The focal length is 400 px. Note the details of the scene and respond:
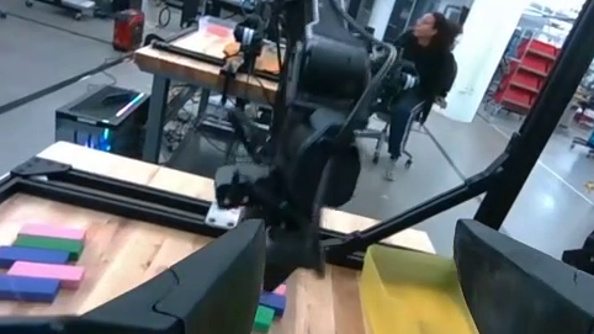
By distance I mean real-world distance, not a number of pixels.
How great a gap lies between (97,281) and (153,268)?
69 millimetres

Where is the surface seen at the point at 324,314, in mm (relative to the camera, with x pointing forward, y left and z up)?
(559, -40, -208)

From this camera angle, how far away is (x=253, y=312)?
0.096m

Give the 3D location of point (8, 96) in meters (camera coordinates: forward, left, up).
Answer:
(2.837, 1.946, 0.474)

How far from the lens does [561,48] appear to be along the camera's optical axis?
0.528 metres

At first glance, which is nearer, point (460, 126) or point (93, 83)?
point (93, 83)

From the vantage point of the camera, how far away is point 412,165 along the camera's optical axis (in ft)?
12.301

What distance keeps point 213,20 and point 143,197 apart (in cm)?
208.2

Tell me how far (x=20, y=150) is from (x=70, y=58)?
1.853 metres

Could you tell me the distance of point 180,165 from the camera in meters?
2.298

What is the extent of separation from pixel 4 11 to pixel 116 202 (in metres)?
5.137

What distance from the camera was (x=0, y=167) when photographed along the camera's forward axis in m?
2.135

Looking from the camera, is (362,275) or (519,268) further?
(362,275)

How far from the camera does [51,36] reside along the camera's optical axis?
4257 millimetres

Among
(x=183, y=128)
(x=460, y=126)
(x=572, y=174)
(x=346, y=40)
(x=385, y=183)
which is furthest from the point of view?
(x=460, y=126)

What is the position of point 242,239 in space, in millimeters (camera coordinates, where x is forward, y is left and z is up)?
(91, 12, -16)

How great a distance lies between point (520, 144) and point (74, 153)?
2.503ft

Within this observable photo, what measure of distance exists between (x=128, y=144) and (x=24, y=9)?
13.787ft

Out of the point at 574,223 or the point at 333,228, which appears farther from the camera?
the point at 574,223

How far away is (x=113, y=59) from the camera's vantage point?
4.134 m

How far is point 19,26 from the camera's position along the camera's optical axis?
167.75 inches

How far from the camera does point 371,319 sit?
565 mm

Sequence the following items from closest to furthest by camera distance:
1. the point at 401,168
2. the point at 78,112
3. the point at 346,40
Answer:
the point at 346,40
the point at 78,112
the point at 401,168
